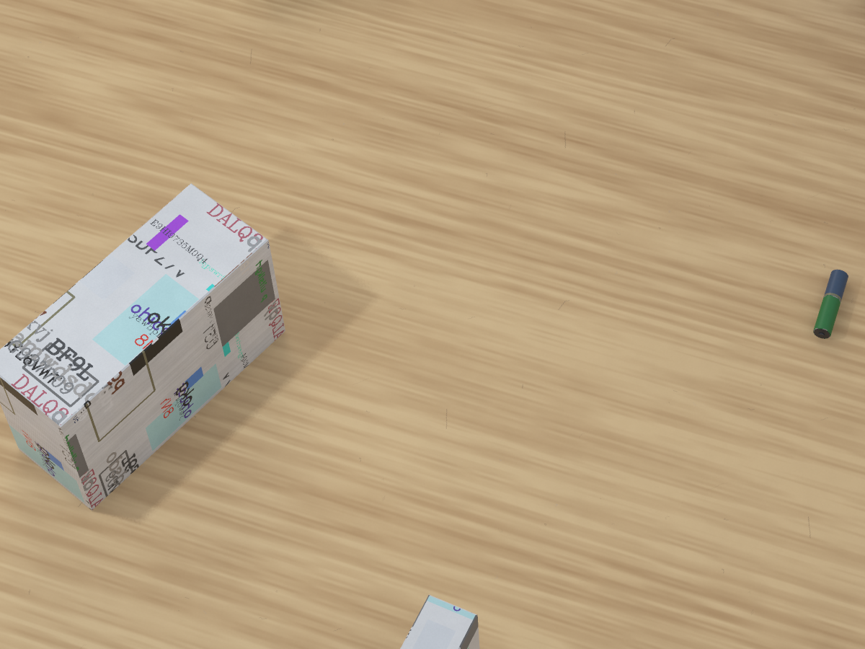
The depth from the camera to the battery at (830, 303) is 126.7cm.
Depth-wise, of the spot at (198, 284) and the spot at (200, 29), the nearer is the spot at (198, 284).
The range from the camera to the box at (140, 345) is 117.2cm.
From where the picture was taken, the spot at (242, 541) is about 121.1cm away.
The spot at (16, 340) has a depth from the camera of 117.8cm.
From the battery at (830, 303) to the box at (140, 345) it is 40.3cm.
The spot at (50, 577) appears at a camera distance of 120.4cm.
